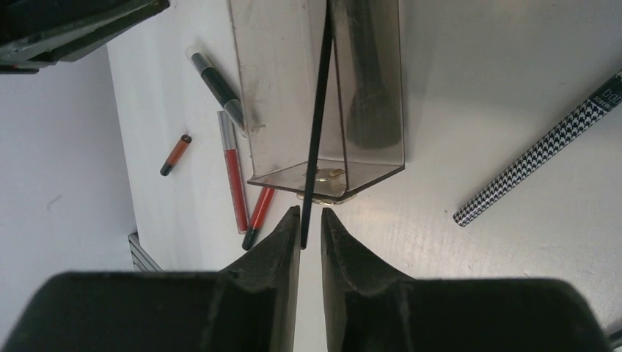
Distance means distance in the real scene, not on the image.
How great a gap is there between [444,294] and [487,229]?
16.7 centimetres

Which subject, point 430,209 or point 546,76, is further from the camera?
point 430,209

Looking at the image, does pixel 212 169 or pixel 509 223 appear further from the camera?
pixel 212 169

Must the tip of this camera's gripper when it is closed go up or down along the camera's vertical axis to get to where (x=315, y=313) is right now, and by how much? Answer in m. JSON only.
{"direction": "down", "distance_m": 0.115}

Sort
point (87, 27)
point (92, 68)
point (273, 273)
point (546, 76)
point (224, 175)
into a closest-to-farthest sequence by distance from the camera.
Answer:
point (273, 273) < point (546, 76) < point (87, 27) < point (224, 175) < point (92, 68)

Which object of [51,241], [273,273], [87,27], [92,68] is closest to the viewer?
[273,273]

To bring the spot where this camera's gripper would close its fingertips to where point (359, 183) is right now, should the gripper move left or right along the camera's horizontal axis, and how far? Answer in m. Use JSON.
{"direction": "right", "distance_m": 0.025}

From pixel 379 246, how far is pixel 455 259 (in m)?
0.054

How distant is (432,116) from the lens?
18.3 centimetres

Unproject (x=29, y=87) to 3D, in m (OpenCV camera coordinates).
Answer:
(-0.470, -0.147, 0.518)

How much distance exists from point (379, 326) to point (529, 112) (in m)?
0.152

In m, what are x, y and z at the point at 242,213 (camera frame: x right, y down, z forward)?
(-0.076, 0.040, 0.339)

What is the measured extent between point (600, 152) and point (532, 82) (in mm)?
42

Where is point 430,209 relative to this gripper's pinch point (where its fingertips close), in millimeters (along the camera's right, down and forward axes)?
(75, 4, 48)

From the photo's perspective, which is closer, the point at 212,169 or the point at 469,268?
the point at 469,268

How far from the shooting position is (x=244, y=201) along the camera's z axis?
33.9cm

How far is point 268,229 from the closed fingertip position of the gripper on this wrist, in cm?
18.4

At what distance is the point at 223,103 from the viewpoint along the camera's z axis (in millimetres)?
301

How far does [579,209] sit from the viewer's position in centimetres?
14.5

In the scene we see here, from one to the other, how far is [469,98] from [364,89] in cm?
5.6

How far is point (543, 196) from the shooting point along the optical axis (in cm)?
15.4

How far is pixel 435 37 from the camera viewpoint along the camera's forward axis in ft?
0.563

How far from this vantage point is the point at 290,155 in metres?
0.223

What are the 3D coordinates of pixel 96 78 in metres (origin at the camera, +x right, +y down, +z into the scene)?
(-0.402, -0.180, 0.579)

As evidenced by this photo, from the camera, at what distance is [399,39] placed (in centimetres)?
18.4

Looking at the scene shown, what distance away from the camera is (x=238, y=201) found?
0.336 m

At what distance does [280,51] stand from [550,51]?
0.495 ft
